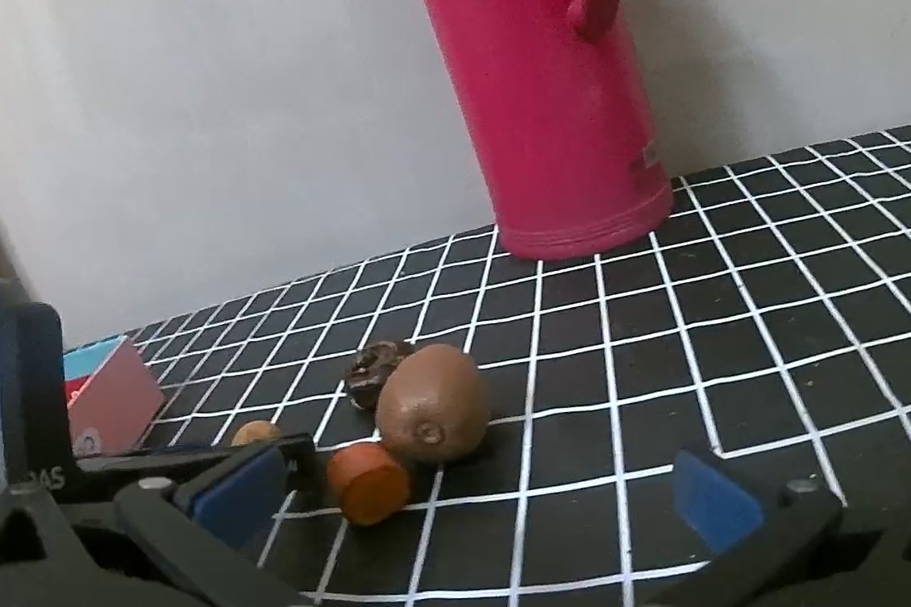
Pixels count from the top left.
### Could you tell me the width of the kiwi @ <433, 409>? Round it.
5 cm.

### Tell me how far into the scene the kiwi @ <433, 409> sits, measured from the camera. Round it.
24 cm.

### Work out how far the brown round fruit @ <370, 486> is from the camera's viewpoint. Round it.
23 cm.

